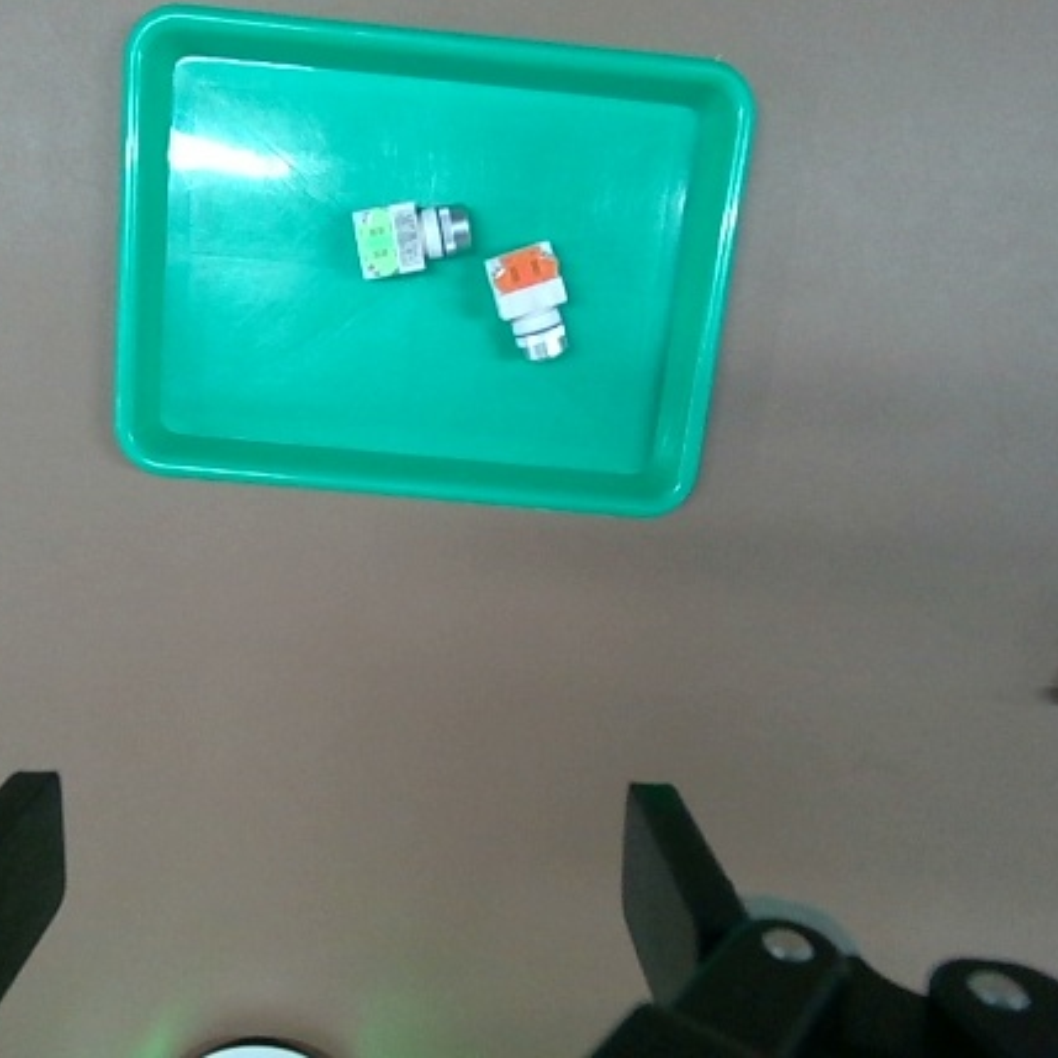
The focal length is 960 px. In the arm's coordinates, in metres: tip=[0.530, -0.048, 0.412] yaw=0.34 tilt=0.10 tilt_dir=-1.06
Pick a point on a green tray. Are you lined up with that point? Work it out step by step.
Green tray: at (274, 366)
Where the gripper would land: (376, 454)
Offset right in the image ≈ -0.058 m
Offset up in the image ≈ 0.055 m
Image right, in the arm's axes = (cos(yaw), sin(yaw)) = (cos(0.34), sin(0.34)) = (0.943, 0.333)
Image up, in the arm's axes = (-sin(yaw), cos(yaw)) = (-0.333, 0.943)
Move = offset right * image right + offset up * image up = -0.058 * (0.943, 0.333) + 0.055 * (-0.333, 0.943) = (-0.073, 0.033) m
Goal = tip + move = (0.530, -0.048) + (-0.073, 0.033) = (0.457, -0.015) m
Distance to move = sqrt((-0.073)^2 + 0.033^2) = 0.080 m
Lined up (within 0.02 m)? 0.080 >= 0.02, so no
